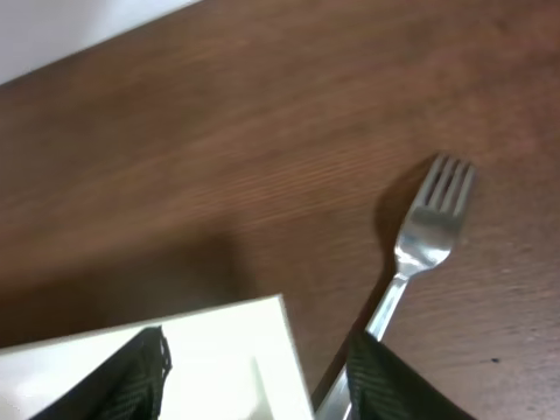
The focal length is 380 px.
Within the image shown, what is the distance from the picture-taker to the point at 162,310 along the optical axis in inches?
9.35

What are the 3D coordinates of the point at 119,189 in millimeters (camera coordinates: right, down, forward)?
(-105, -13, 241)

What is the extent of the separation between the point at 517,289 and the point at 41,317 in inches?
11.66

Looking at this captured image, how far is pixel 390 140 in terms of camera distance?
0.708 feet

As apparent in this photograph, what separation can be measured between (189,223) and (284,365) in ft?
0.342

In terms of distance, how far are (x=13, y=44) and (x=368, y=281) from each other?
26.5 centimetres

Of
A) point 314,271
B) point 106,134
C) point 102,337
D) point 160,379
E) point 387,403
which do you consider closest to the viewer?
point 387,403

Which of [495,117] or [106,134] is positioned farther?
[106,134]

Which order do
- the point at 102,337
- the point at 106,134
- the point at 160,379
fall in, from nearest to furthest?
the point at 160,379 → the point at 102,337 → the point at 106,134

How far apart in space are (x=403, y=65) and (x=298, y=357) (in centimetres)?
17.7

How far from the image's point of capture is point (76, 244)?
0.809ft

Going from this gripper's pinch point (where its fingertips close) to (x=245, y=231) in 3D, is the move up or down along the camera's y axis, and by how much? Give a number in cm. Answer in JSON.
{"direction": "up", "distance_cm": 2.1}

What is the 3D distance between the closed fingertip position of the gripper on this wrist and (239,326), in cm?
8.8

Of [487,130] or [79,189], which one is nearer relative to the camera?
[487,130]

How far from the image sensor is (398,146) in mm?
215

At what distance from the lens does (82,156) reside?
0.809 ft

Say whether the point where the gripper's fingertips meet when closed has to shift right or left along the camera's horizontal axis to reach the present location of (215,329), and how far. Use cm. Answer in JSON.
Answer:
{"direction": "left", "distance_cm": 2.4}

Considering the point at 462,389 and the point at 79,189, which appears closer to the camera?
the point at 462,389

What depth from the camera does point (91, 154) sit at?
0.805ft

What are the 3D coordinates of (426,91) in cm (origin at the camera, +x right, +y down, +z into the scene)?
(8.0, -6.5, 21.3)

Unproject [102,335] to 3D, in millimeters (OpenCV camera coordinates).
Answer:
(-93, 66, 192)

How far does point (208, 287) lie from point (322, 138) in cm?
11.4

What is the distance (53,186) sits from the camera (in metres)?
0.249

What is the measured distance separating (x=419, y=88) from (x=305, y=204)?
3.53 inches

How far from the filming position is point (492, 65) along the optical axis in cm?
20.8

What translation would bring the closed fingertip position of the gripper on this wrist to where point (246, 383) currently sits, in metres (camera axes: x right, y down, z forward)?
(-0.013, 0.070, 0.133)

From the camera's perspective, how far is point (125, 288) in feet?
0.791
